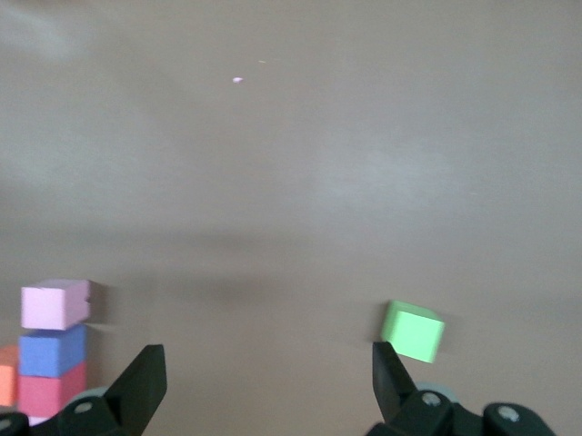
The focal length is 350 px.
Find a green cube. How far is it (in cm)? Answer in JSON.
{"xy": [413, 327], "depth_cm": 48.5}
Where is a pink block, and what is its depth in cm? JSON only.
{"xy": [55, 304], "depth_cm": 49.4}
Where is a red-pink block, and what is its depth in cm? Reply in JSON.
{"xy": [43, 395], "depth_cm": 51.0}
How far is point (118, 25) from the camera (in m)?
0.534
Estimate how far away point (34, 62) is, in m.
0.543
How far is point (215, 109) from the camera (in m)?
0.535
